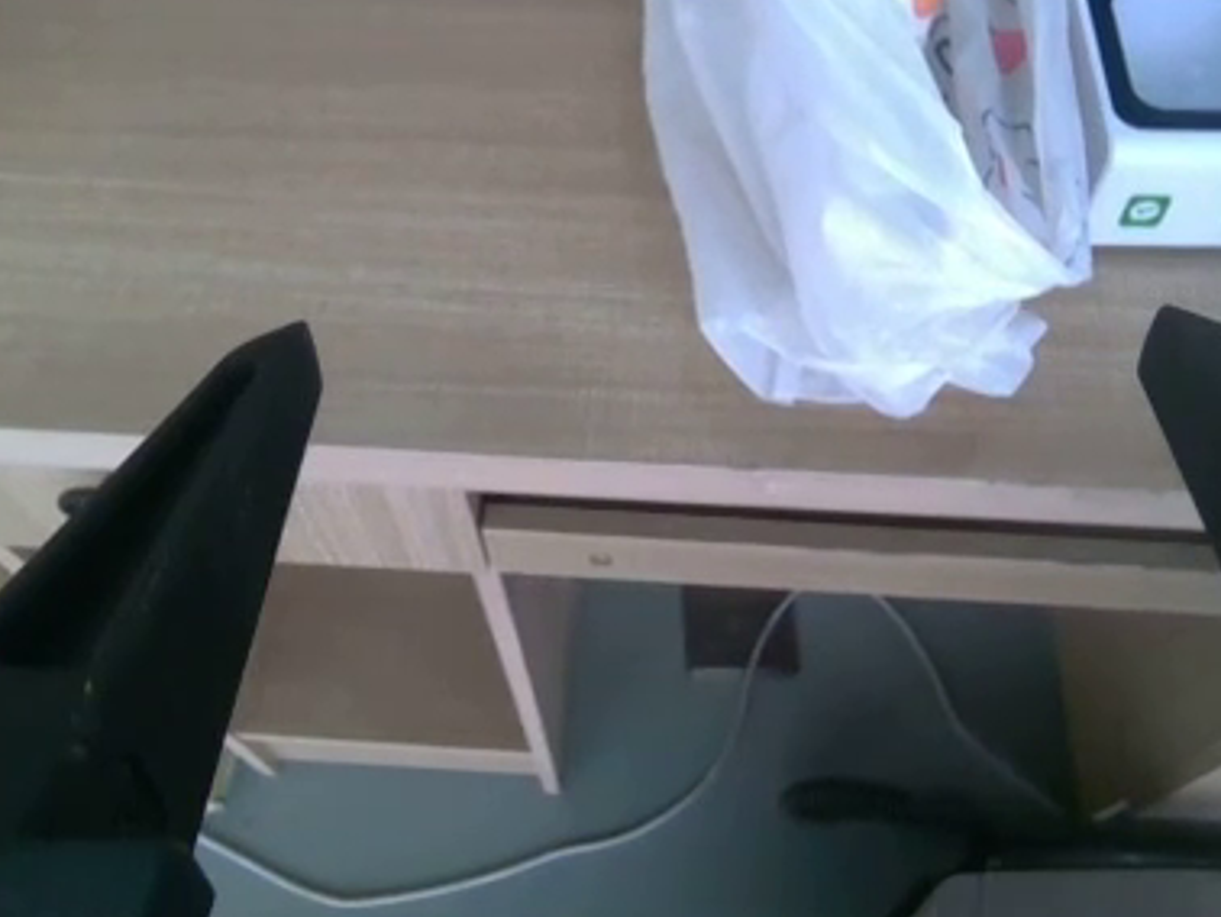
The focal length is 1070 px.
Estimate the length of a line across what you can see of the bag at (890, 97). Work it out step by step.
True span ≈ 16.1 cm
Edges: (652, 121), (1070, 79)
Apparent span = sqrt((1070 - 652)^2 + (121 - 79)^2) = 420 px
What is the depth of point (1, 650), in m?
0.08
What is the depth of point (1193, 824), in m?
0.88
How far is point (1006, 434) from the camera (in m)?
0.39
